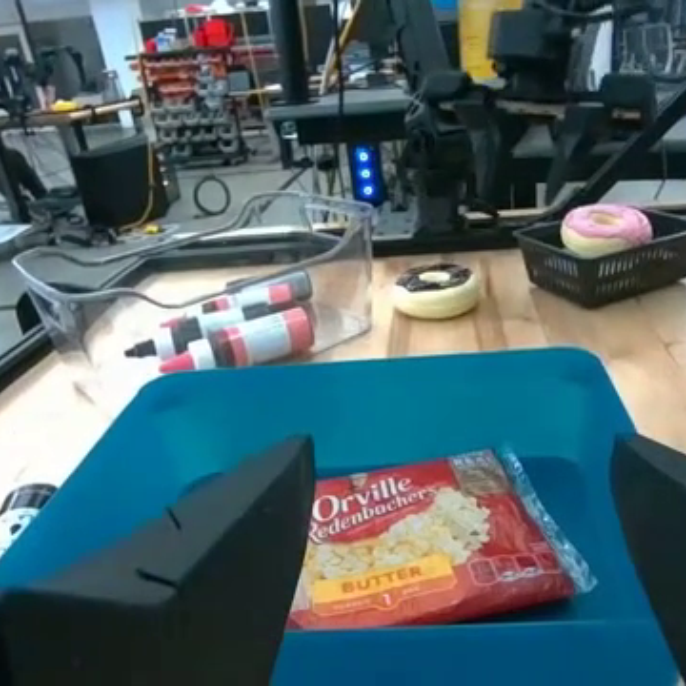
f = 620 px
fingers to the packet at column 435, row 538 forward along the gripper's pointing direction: 5.7 in
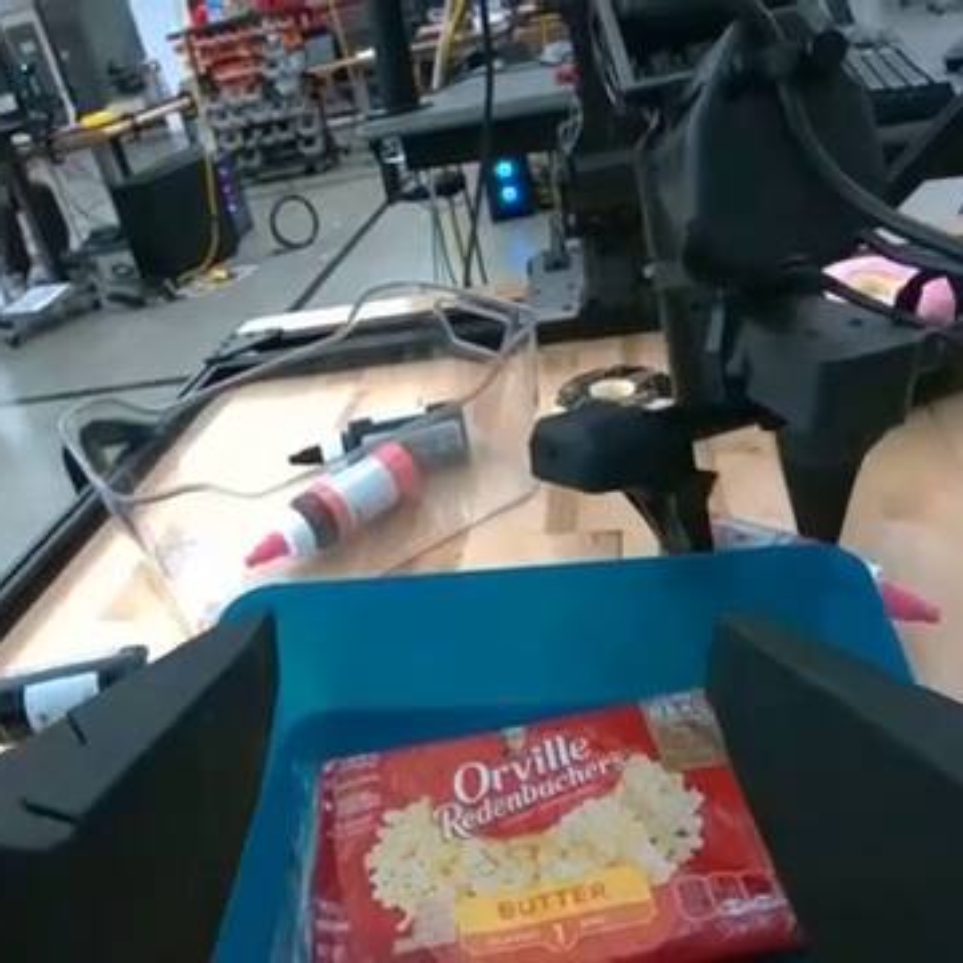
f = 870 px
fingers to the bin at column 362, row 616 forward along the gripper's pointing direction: 9.3 in
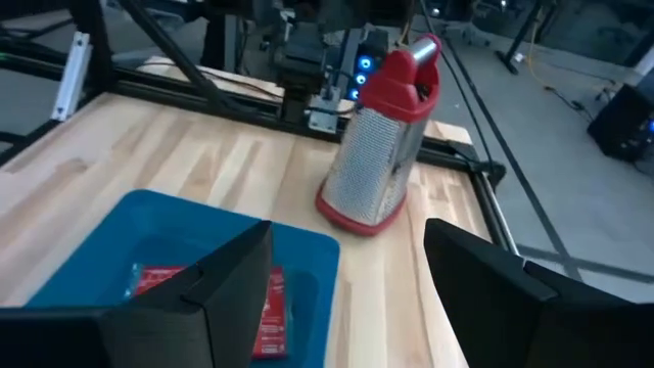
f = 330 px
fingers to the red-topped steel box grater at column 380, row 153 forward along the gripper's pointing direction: 11.6 in
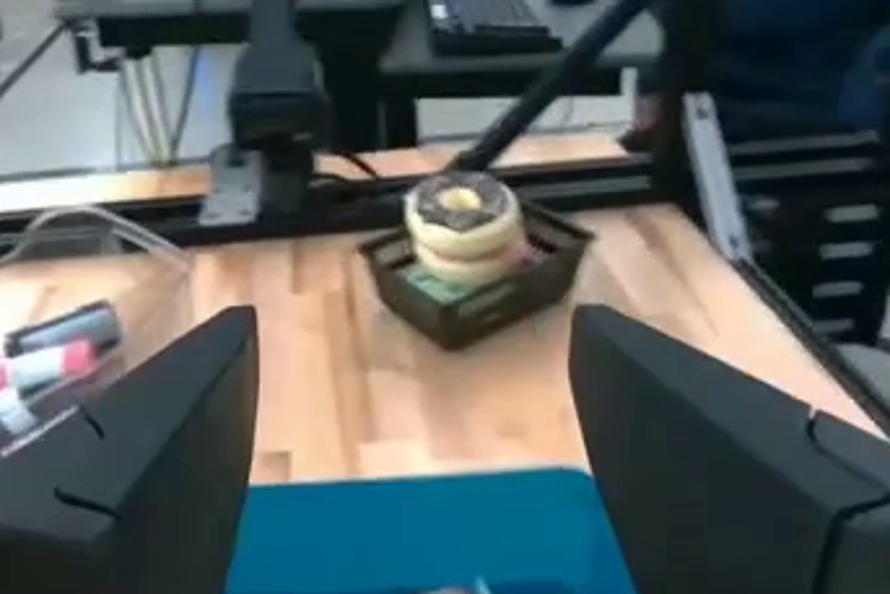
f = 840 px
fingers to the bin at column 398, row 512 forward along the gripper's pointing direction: 9.5 in
